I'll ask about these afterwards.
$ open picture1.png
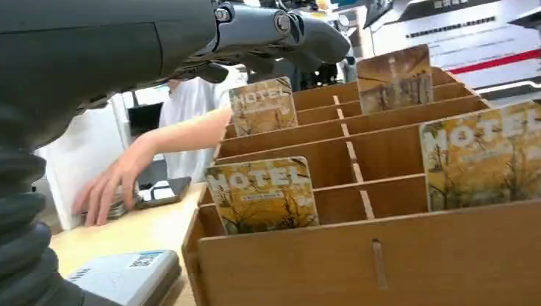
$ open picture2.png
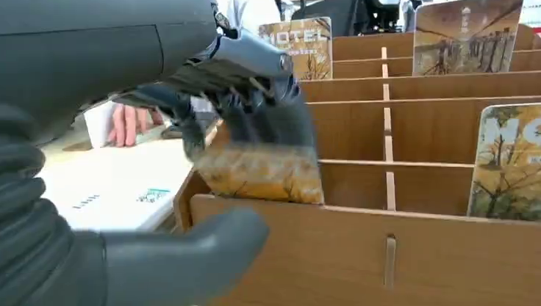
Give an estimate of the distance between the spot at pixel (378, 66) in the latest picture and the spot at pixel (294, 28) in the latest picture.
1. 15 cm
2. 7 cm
2. 7 cm
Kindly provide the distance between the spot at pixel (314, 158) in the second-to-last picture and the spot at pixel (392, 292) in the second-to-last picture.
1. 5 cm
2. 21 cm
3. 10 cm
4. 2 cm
3. 10 cm
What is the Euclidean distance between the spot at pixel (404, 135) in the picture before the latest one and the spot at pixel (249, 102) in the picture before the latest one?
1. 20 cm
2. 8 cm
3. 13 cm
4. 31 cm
3. 13 cm
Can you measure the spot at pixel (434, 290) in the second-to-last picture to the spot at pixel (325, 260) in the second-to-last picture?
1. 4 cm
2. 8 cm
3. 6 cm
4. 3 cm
3. 6 cm
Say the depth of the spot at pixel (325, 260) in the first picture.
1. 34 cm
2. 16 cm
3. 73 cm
2. 16 cm
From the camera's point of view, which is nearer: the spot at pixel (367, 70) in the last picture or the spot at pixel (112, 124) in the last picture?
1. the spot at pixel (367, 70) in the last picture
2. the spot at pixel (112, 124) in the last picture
1. the spot at pixel (367, 70) in the last picture
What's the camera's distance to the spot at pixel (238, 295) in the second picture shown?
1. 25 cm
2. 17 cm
2. 17 cm
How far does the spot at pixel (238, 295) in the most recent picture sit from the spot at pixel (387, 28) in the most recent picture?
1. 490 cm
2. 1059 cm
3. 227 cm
3. 227 cm
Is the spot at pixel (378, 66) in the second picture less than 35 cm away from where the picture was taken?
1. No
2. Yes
2. Yes
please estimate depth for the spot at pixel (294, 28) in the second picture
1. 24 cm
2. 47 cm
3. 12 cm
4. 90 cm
1. 24 cm
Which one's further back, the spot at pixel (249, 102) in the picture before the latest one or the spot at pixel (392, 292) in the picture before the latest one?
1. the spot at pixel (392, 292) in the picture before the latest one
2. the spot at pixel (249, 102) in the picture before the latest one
2. the spot at pixel (249, 102) in the picture before the latest one
